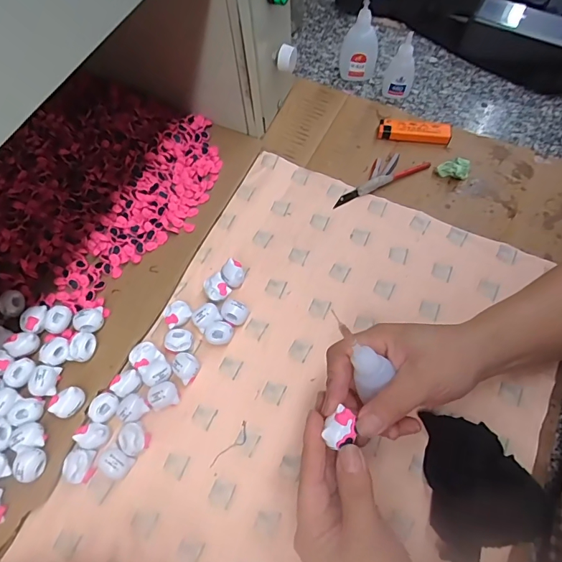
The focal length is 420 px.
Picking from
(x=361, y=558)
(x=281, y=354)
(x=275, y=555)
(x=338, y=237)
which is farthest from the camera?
(x=338, y=237)

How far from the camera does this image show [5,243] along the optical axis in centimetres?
41.4

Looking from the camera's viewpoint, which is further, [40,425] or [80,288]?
[80,288]

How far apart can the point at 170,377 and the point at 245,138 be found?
27.4 centimetres

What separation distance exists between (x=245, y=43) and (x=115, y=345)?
0.294m

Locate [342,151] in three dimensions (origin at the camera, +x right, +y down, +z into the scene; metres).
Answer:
(0.070, -0.148, 0.479)

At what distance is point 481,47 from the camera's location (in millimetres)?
500

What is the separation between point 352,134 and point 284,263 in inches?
7.44

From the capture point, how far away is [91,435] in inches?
13.00

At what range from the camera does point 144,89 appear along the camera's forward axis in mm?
467

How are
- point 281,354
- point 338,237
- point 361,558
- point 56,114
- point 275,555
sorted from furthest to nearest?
point 56,114, point 338,237, point 281,354, point 275,555, point 361,558

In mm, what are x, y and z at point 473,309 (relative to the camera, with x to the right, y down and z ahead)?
(178, 27, 386)

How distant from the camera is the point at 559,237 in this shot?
0.415 metres

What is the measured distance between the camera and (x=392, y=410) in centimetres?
26.1

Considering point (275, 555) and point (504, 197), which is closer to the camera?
point (275, 555)

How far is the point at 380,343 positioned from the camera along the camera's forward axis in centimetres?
28.0

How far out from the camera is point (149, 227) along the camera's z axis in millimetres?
416

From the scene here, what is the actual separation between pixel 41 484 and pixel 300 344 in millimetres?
234

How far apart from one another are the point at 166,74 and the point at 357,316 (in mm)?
307

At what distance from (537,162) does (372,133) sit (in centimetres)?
17.8

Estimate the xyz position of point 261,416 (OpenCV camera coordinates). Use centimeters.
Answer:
(-1.6, 11.5, 35.0)

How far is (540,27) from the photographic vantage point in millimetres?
472

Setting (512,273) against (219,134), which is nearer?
(512,273)
